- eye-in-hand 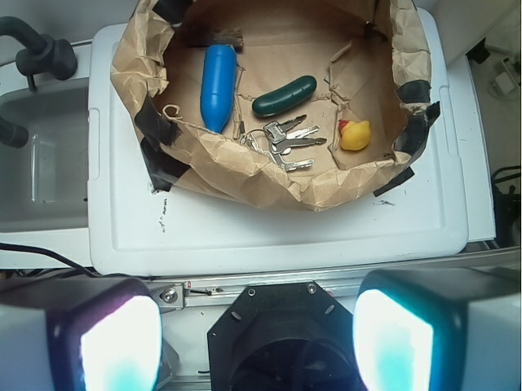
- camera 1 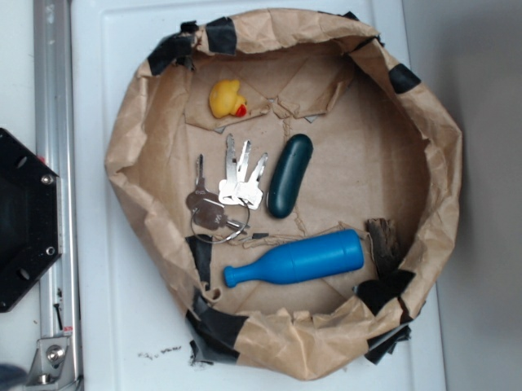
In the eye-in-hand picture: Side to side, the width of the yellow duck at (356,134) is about 3.1 centimetres.
